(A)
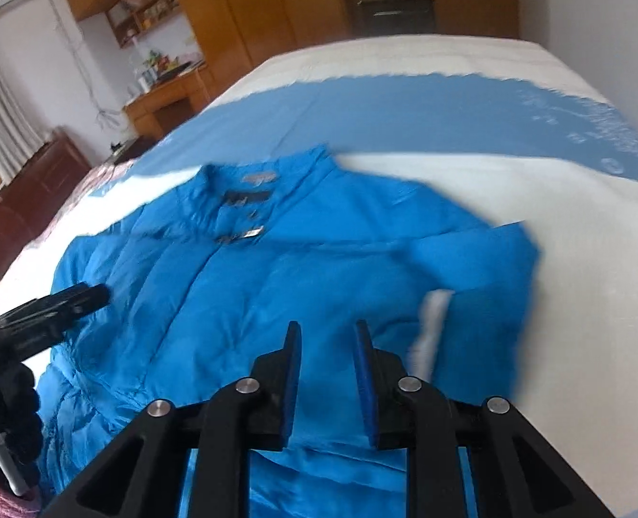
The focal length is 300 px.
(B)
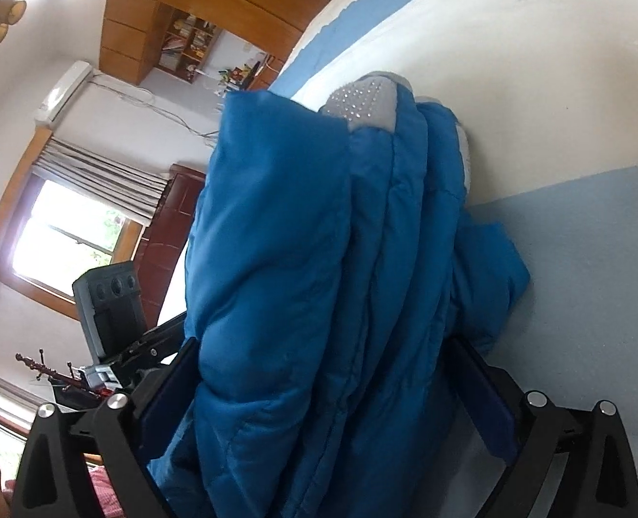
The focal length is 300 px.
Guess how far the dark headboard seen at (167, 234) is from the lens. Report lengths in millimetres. 2356 millimetres
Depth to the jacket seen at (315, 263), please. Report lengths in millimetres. 81 millimetres
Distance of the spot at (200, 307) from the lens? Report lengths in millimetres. 86 millimetres
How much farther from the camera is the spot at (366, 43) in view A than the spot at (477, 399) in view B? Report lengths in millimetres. 647 millimetres
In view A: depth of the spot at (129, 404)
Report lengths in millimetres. 161 millimetres
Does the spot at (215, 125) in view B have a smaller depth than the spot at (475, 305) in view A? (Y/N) N
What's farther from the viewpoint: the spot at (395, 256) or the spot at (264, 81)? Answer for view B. the spot at (264, 81)
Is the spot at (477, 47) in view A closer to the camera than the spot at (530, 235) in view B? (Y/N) N
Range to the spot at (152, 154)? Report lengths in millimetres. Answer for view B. 2410 millimetres
